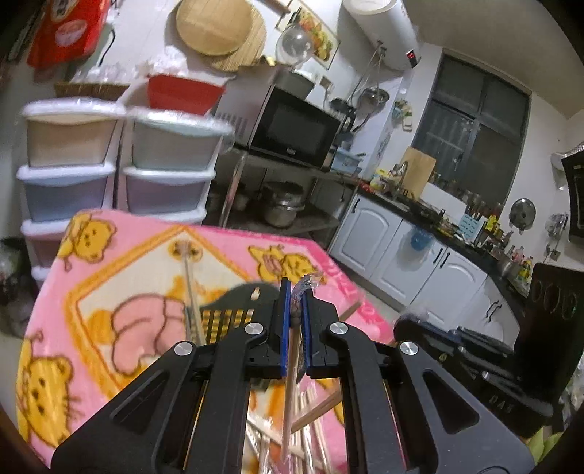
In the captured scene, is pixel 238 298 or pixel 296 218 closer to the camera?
pixel 238 298

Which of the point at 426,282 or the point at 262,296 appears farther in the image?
the point at 426,282

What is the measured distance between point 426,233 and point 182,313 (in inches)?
60.39

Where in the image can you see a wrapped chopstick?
(289, 393)

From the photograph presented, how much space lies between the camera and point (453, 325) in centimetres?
130.8

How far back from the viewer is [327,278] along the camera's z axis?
64.8cm

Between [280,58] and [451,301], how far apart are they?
197.4cm

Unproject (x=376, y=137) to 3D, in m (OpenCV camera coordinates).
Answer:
(0.760, -0.854, 1.798)

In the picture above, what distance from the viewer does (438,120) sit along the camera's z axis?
179.2cm

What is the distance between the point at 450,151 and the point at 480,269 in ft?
4.21

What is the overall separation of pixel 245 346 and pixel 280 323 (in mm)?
18

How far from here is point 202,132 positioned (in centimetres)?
57.9

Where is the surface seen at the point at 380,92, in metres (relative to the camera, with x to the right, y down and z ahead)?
(0.777, -1.229, 1.590)

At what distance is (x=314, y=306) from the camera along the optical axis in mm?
90

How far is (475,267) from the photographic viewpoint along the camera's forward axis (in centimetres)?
120.2

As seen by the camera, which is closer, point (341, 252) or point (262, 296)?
point (262, 296)

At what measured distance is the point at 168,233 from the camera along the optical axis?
538 millimetres

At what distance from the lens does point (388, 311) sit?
1602 millimetres
